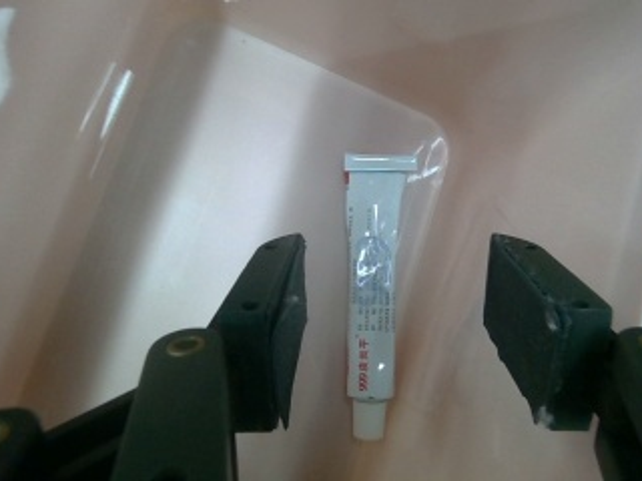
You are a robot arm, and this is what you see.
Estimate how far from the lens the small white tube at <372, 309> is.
0.198 m
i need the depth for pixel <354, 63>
0.199 m
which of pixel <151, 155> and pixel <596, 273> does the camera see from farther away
pixel <151, 155>
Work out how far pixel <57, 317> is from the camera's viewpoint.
0.184 m
